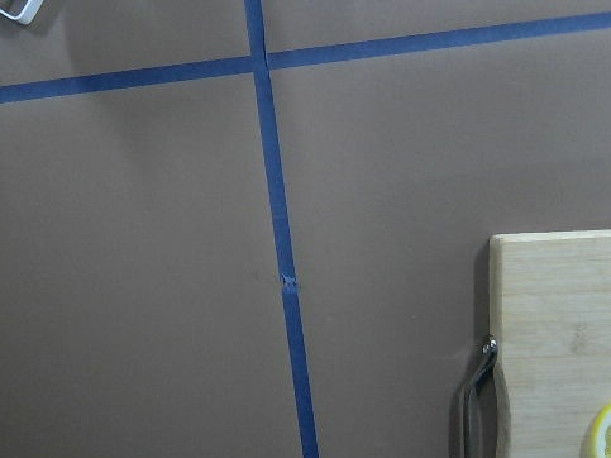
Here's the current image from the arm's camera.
Q: How far apart, point to point, are point <104, 333> and point <591, 287>?
(A) 11.7 inches
(B) 6.1 inches
(C) 3.2 inches
(D) 22.5 inches
A: (A) 11.7 inches
Q: Give me the range from the camera to point <338, 205>.
(A) 3.1 inches
(B) 14.3 inches
(C) 5.1 inches
(D) 8.6 inches
A: (B) 14.3 inches
Q: How much distance lies between point <414, 335> and point <540, 211>, point to point?
(A) 3.0 inches
(B) 1.5 inches
(C) 2.1 inches
(D) 4.3 inches
A: (D) 4.3 inches
Q: Report the depth value at point <414, 335>.
(A) 14.8 inches
(B) 30.1 inches
A: (A) 14.8 inches
